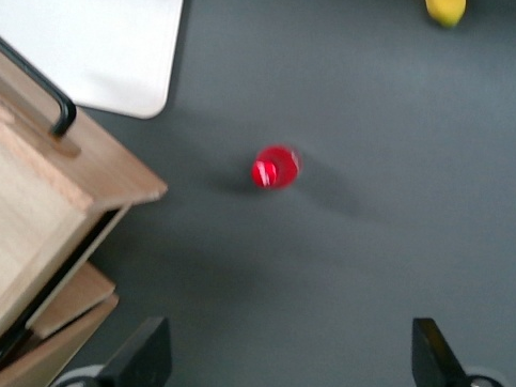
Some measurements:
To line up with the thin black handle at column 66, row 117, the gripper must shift left.
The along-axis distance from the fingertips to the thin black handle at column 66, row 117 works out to 20.0 cm.
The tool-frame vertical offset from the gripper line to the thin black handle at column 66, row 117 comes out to 8.5 cm up.
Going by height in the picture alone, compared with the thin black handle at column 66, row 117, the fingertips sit lower.
